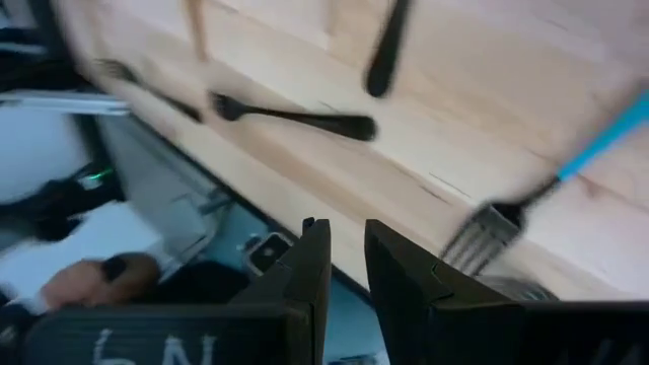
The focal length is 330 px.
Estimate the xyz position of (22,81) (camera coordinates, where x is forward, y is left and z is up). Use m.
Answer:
(0.445, 0.407, 0.133)

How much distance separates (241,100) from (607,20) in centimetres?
23.2

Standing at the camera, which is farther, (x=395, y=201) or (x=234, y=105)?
(x=234, y=105)

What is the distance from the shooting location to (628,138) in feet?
0.42

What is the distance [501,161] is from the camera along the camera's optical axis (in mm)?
166

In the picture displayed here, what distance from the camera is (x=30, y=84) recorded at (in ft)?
1.48

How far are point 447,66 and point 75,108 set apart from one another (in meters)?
0.50

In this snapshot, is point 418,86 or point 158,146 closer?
point 418,86

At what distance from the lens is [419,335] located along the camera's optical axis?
2.62 inches

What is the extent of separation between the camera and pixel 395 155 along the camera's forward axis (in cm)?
20.5

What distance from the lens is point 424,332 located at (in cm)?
6.4

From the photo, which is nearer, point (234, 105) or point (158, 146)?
point (234, 105)

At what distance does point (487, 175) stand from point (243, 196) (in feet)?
0.82

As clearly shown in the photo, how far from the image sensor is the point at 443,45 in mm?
156

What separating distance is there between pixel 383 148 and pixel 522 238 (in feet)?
0.30

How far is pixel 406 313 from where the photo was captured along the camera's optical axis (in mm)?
73

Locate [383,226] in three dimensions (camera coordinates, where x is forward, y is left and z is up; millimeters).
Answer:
(100, -19, -14)
